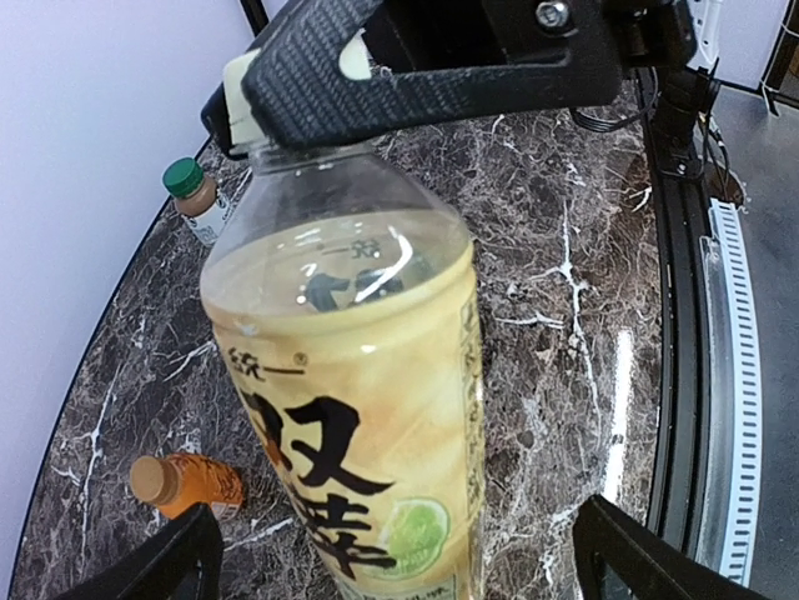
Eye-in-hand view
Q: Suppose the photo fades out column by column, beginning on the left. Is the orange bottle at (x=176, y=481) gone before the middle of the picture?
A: yes
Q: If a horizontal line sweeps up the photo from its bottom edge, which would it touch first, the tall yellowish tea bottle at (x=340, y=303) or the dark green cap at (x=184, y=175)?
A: the tall yellowish tea bottle
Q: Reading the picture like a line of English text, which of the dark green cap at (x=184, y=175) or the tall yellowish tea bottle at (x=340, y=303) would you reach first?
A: the dark green cap
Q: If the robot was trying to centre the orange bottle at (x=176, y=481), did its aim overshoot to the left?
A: no
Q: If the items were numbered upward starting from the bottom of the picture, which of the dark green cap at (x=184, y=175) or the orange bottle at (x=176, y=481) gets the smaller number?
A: the orange bottle
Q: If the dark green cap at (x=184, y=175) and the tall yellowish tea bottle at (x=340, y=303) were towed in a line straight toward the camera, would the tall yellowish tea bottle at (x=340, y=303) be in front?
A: yes
